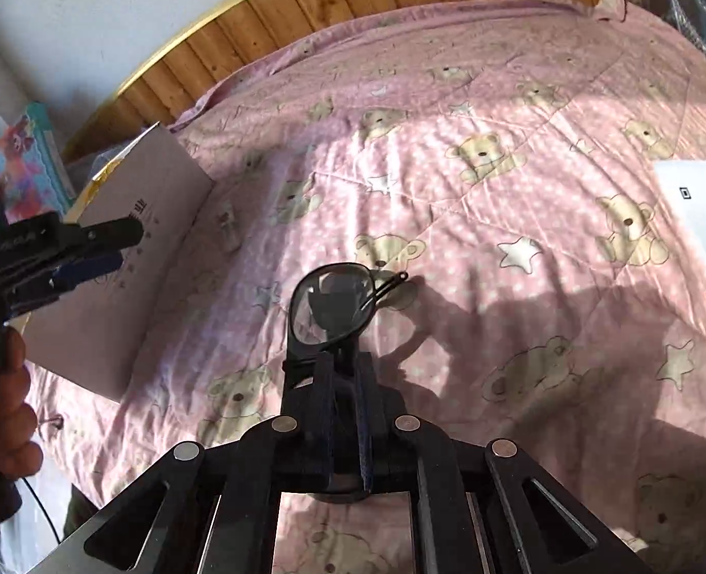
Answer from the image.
Need depth of the point at [295, 502] from the camera.
Answer: About 140 mm.
Range to the point at [205, 70]?
Answer: About 565 mm.
Between the point at [321, 166] and the point at [189, 339], how far is it?
Answer: About 203 mm.
Check whether the distance from the camera to the point at [430, 67] is below 800 mm. (yes/no)
Answer: Yes.
